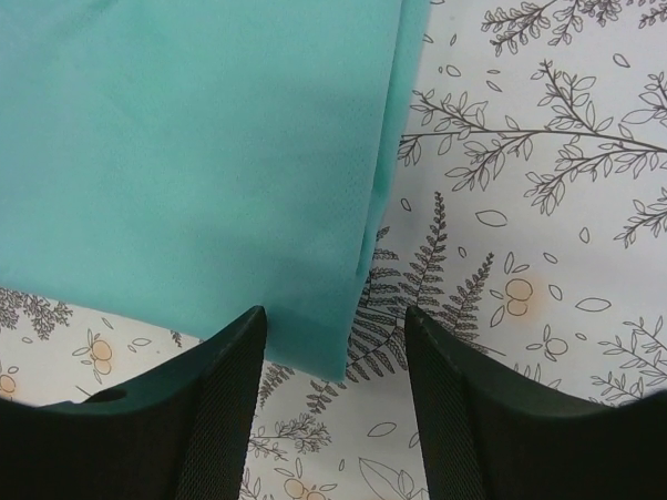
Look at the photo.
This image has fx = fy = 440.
How far is the spot at pixel column 269, row 83 from the spot at pixel column 413, row 282? Use cm.
=> 8.4 centimetres
Q: distance between the spot at pixel column 1, row 154 and the spot at pixel column 123, row 108? Use cm.
=> 6.2 centimetres
What's the length of the vector from the spot at pixel column 406, row 207 to the spot at pixel column 18, row 128? Use cm.
=> 15.4 centimetres
Compared to the spot at pixel column 269, row 83, how much farther from the lens is the spot at pixel column 1, row 154? Use cm.
=> 3.2 centimetres
